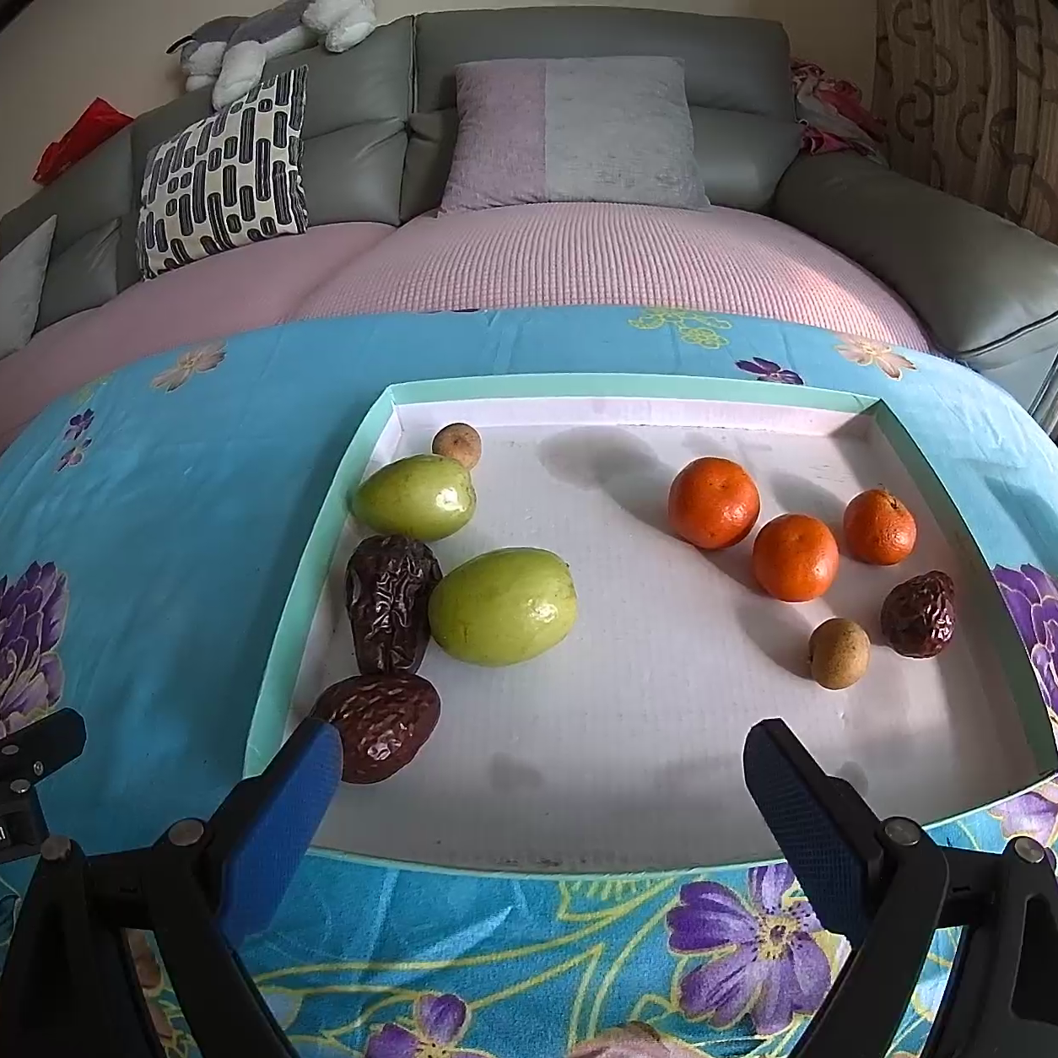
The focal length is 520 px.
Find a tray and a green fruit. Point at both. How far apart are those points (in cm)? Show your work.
Tray: at (595, 756), depth ~ 16.8 cm
Green fruit: at (497, 611), depth ~ 16.2 cm
Gap in the image plane ~ 5.9 cm
Depth gap = 16.8 - 16.2 = 0.6 cm
Distance = sqrt(gap in the image plane**2 + depth gap**2) = sqrt(5.9**2 + 0.6**2) = 5.9 cm
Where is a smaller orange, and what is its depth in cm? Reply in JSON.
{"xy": [877, 523], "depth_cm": 19.3}
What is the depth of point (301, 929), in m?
0.13
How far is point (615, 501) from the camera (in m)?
0.24
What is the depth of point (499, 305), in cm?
42.7
